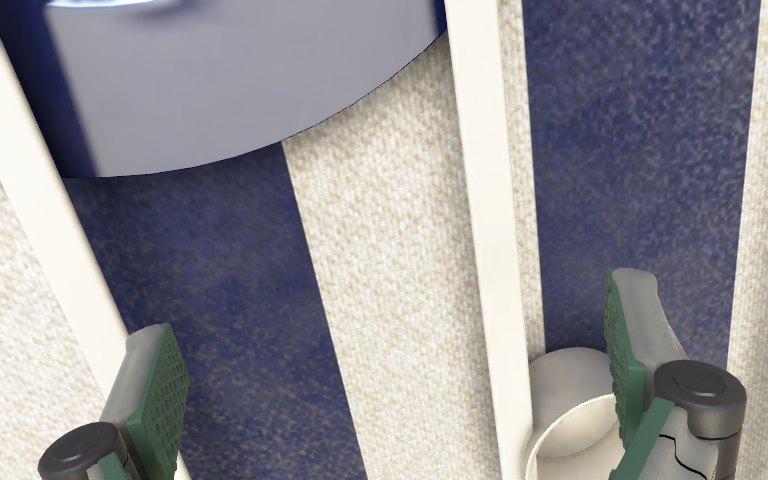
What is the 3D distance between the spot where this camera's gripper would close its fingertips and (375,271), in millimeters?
144

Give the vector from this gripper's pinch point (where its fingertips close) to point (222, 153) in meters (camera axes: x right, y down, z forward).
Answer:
(-0.082, -0.073, 0.083)

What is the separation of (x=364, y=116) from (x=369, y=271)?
9.5 centimetres

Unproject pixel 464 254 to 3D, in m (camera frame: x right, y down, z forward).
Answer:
(0.052, 0.009, 0.304)

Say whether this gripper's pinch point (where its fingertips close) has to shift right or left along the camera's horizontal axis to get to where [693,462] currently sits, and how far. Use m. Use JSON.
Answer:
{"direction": "right", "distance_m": 0.056}

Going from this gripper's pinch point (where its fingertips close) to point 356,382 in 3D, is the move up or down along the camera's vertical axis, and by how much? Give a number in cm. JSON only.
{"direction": "down", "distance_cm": 6.9}

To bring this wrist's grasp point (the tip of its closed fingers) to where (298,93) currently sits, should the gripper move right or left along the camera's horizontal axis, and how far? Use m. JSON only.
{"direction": "left", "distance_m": 0.043}

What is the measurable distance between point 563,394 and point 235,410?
0.21 metres

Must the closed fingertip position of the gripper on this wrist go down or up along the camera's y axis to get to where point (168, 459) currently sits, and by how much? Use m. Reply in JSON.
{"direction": "down", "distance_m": 0.028}

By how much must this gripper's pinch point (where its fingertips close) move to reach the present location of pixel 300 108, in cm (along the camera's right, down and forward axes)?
(-4.3, -9.5, 8.1)

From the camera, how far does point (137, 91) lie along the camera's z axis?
227 millimetres

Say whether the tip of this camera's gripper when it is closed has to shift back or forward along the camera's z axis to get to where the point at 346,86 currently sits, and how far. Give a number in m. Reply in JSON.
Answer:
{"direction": "forward", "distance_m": 0.080}

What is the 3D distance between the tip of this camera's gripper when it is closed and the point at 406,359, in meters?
0.18

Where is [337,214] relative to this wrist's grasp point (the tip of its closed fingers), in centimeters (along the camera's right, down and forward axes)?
(-2.9, -4.4, 12.8)

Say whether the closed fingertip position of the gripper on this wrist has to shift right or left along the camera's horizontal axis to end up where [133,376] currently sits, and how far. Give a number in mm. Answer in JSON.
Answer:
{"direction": "left", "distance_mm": 68}

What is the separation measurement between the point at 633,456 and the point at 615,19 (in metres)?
0.26

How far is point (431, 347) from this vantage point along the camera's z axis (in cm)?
32.4

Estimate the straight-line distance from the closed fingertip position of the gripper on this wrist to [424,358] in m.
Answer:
0.18

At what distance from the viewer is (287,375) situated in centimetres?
31.6

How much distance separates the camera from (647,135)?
0.29m
